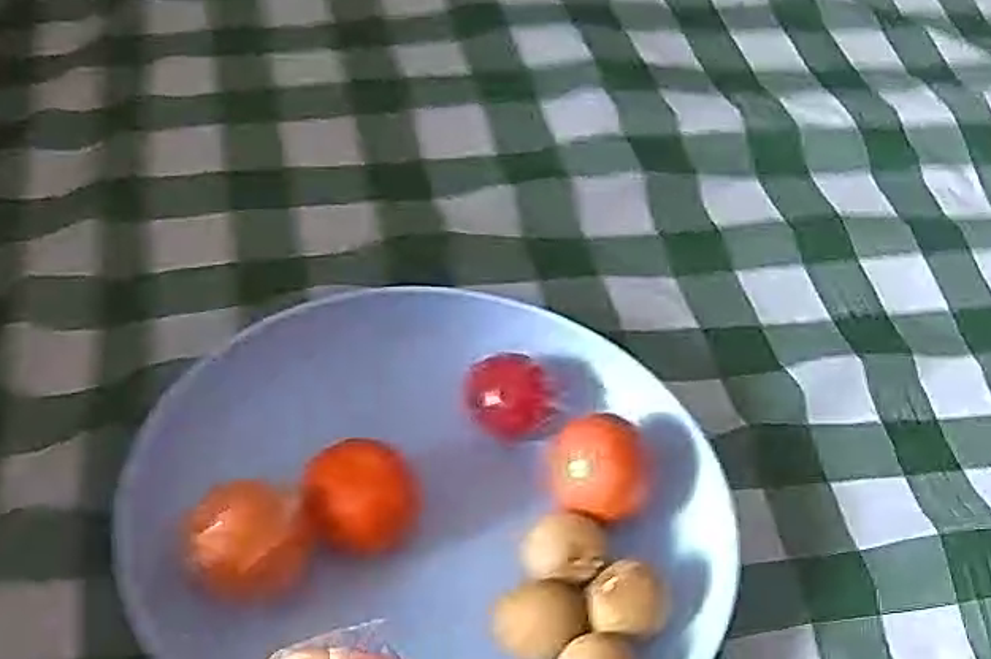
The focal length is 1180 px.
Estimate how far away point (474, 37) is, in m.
0.564
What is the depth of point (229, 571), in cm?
35.6
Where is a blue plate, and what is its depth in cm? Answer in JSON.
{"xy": [368, 363], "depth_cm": 42.5}
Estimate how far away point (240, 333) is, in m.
0.416
